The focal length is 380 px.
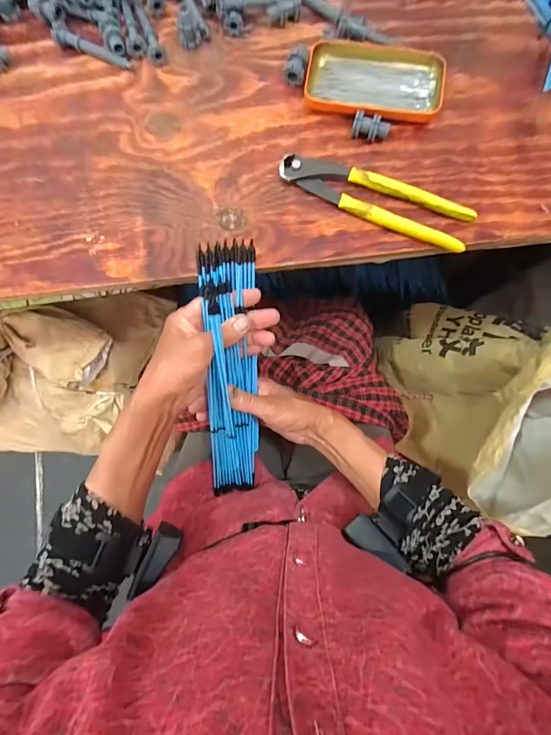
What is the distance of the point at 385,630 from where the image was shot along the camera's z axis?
220 millimetres

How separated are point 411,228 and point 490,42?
0.260 meters

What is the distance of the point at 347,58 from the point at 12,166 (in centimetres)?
39.4

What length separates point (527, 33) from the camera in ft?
1.443

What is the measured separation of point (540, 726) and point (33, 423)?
3.183 feet

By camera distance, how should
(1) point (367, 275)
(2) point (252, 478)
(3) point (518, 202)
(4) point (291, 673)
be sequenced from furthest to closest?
(1) point (367, 275)
(2) point (252, 478)
(3) point (518, 202)
(4) point (291, 673)

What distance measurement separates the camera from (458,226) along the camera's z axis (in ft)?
1.309

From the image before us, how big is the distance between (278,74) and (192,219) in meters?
0.202

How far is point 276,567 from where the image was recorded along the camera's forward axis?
0.949ft

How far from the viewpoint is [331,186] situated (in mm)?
406

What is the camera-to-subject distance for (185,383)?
1.208 ft

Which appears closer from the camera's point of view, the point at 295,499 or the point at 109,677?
the point at 109,677

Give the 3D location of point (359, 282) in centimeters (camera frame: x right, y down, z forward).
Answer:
(21.7, -21.9, 98.4)

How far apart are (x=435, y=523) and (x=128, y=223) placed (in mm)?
434

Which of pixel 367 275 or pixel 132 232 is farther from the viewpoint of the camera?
pixel 367 275

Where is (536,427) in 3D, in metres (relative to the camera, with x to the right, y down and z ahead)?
(0.421, 0.097, 0.618)

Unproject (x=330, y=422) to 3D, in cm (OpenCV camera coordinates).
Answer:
(6.3, 6.3, 44.5)

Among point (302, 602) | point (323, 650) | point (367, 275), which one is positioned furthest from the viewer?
point (367, 275)

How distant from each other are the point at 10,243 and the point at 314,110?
0.365m

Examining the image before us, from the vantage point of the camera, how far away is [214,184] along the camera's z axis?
0.419m

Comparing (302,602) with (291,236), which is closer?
(302,602)

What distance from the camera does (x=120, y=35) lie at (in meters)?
0.435

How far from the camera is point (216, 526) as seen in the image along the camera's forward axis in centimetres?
45.0
